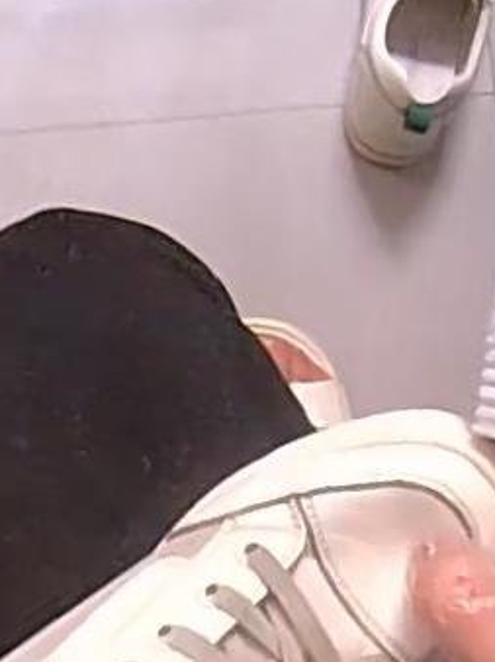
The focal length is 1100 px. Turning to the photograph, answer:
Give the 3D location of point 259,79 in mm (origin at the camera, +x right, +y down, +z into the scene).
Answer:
(9, -191, 839)

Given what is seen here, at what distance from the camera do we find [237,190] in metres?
0.743

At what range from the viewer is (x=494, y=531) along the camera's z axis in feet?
1.007

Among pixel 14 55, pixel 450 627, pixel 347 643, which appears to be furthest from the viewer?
pixel 14 55

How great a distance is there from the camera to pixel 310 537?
0.305 meters

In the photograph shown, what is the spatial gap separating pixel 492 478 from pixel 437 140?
0.503m

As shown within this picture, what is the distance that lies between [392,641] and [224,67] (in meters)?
0.594

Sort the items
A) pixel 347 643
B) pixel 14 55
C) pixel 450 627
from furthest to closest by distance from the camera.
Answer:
pixel 14 55 > pixel 347 643 > pixel 450 627

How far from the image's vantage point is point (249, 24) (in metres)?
0.823

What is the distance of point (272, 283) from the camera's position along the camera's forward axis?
0.759 m

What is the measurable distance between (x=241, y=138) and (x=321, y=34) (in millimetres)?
164

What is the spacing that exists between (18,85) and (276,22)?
0.203 m

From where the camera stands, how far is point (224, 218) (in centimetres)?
74.2

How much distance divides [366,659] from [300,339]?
0.445 m

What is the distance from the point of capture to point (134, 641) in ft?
0.922

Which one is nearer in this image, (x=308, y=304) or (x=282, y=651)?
(x=282, y=651)

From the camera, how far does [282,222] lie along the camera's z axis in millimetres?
753

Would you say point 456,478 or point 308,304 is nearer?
point 456,478

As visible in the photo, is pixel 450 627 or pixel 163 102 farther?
pixel 163 102

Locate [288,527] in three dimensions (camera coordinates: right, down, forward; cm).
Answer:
(1.2, 5.5, 30.4)

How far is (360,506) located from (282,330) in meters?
0.440

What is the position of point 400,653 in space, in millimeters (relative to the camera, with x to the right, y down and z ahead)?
(43, 91, 307)

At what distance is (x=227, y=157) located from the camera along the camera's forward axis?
0.736 meters
